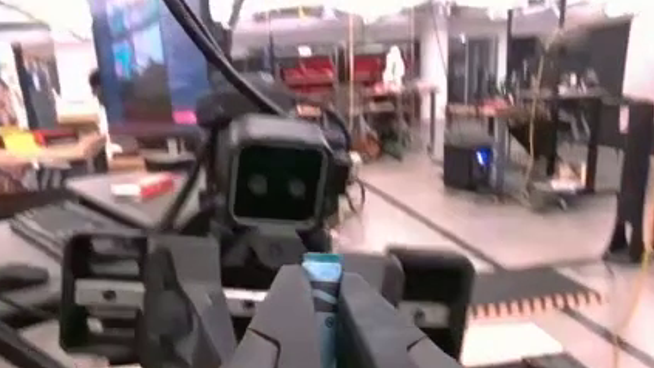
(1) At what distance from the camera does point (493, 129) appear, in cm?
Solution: 497.0cm
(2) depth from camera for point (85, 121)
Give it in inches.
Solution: 86.0in
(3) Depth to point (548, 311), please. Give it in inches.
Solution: 105.3in
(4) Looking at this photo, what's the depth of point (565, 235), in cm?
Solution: 375.5cm
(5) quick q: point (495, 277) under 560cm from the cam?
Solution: Yes
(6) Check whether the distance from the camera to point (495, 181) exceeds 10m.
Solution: No
